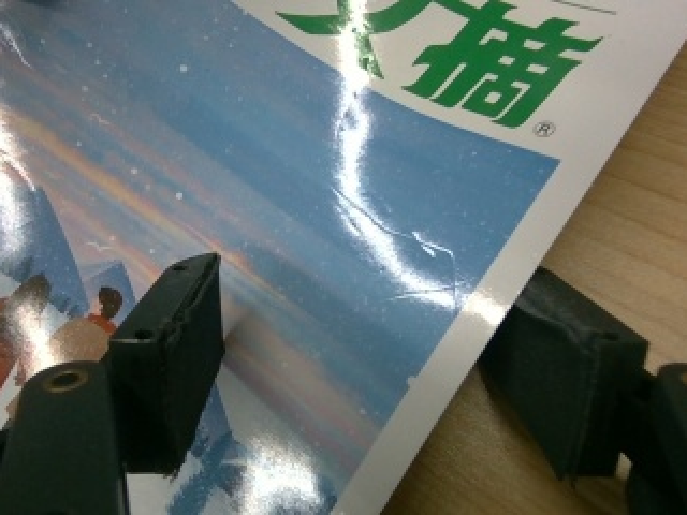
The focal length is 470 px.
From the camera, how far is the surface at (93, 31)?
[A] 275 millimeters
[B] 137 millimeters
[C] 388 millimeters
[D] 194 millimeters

[B]

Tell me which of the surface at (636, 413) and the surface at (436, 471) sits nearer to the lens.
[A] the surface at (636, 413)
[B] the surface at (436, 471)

[A]

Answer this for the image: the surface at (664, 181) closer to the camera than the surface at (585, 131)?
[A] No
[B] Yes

[A]

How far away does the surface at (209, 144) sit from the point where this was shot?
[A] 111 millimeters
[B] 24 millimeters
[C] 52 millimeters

[A]

